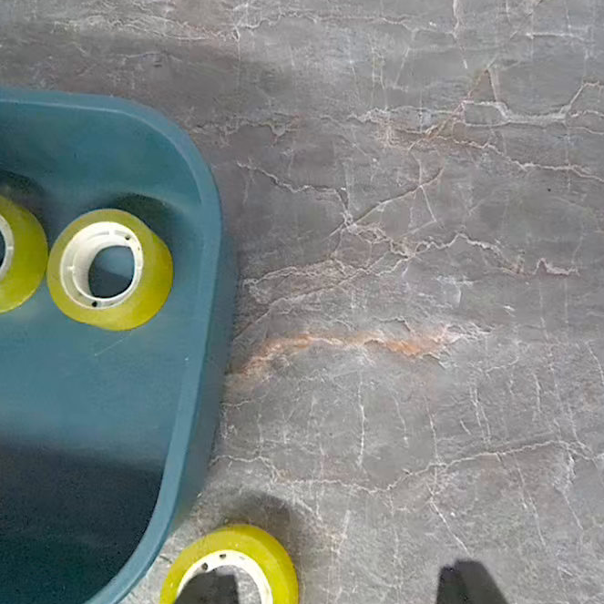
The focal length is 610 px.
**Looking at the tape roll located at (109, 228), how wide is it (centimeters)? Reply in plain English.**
The estimated width of the tape roll located at (109, 228) is 5.1 centimeters.

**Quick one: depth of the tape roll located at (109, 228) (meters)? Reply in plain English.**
The depth of the tape roll located at (109, 228) is 0.258 meters.

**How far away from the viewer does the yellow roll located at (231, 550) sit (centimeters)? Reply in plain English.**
The yellow roll located at (231, 550) sits 22.4 centimeters from the camera.

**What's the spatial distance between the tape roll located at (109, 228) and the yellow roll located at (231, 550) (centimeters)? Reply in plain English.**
Straight-line distance, the tape roll located at (109, 228) to the yellow roll located at (231, 550): 13.0 centimeters.

